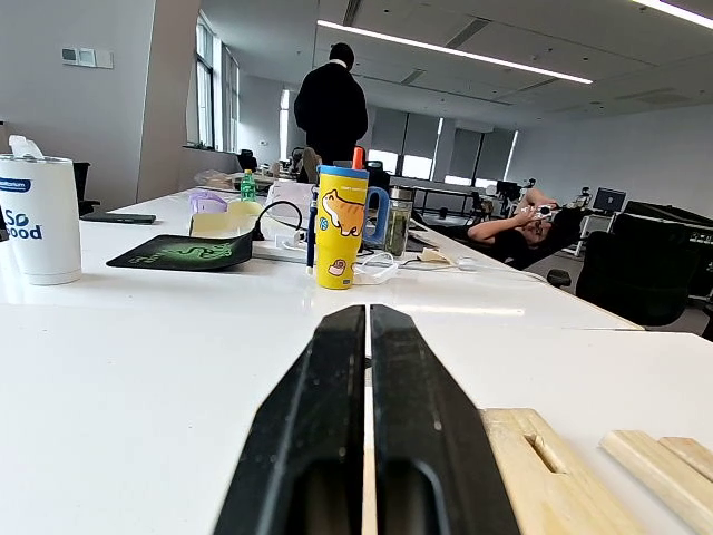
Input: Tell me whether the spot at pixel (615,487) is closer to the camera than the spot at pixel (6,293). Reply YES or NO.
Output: YES.
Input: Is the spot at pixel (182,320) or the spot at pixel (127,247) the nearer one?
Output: spot at pixel (182,320)
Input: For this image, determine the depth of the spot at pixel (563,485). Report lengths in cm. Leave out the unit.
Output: 21.8
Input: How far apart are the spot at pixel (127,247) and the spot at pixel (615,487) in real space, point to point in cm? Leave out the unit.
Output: 82.1
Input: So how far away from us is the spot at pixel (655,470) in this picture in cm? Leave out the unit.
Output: 24.3
